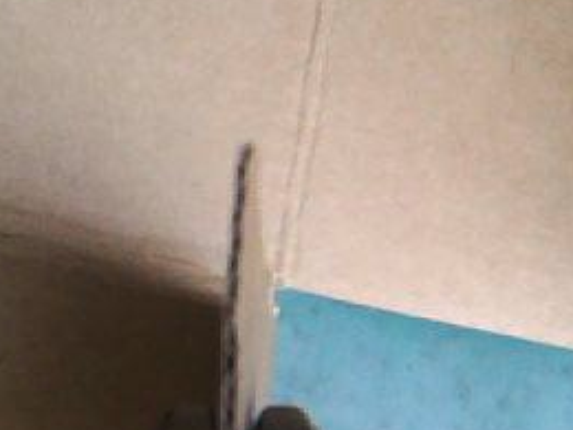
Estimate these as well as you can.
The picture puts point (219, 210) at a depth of 0.174 m.
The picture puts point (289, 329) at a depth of 0.181 m.
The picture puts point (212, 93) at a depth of 0.174 m.
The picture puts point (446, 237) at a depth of 0.194 m.
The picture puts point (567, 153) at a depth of 0.207 m.
